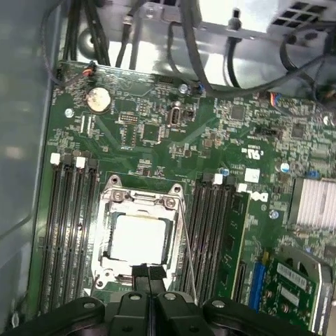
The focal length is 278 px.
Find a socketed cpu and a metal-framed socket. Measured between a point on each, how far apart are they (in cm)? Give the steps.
Socketed cpu: pixel (136, 239), depth ≈ 24.3 cm
Metal-framed socket: pixel (140, 199), depth ≈ 24.3 cm
Offset across the image ≈ 3.4 cm
Depth offset = 24.3 − 24.3 = 0.0 cm
Distance = √(offset across the image² + depth offset²) = √(3.4² + 0.0²) = 3.4 cm
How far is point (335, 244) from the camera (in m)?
0.26
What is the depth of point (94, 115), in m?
0.24
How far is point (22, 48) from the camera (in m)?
0.17
